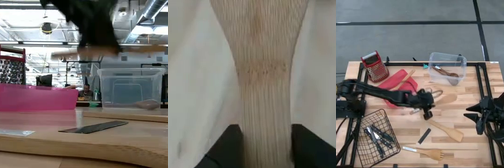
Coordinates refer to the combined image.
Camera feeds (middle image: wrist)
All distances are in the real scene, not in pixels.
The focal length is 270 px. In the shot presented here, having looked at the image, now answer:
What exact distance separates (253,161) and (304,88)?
24.1cm

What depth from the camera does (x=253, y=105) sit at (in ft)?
0.309

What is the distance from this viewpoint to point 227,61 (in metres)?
0.316

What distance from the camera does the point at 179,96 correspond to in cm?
28.7

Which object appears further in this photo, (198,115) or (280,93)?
(198,115)

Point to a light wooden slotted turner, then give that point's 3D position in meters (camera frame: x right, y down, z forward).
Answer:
[259,15], at (0.003, -0.025, 0.098)

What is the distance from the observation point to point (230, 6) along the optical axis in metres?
0.099

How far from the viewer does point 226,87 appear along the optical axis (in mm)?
298

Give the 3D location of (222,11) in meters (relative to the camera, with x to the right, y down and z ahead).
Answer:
(-0.011, -0.027, 0.100)

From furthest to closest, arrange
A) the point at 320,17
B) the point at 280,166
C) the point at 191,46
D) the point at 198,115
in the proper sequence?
1. the point at 320,17
2. the point at 191,46
3. the point at 198,115
4. the point at 280,166

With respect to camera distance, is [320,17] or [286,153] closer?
[286,153]

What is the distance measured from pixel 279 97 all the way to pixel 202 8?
0.294 m

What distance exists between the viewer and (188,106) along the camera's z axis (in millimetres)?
282

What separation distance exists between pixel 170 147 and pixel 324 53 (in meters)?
0.211

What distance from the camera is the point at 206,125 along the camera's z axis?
0.272 meters

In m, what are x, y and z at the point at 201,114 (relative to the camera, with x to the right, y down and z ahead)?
(-0.052, 0.032, 0.278)

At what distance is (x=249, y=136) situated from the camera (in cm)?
9.2

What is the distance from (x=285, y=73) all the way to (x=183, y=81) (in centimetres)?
22.0
